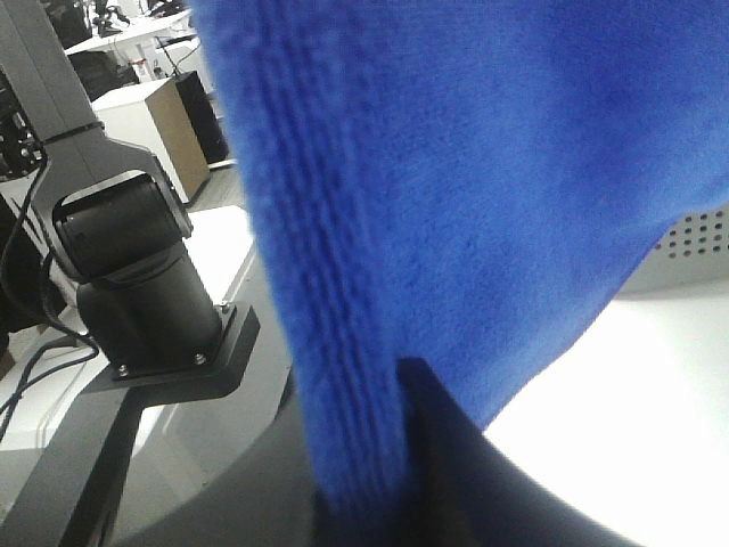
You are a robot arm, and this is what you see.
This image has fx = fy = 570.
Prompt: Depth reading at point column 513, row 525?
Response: 6.3 centimetres

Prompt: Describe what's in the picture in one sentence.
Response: A blue cloth hangs close to the camera over a white surface, with a dark grey and black piece of robotic-looking equipment with cables on the left.

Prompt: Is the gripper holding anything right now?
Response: Yes, it appears to be holding a piece of blue cloth.

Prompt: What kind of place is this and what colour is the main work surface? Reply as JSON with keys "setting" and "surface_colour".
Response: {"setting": "indoor lab or workshop", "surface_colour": "white"}

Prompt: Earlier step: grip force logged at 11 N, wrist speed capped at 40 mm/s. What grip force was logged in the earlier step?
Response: The logged grip force was 11 N.

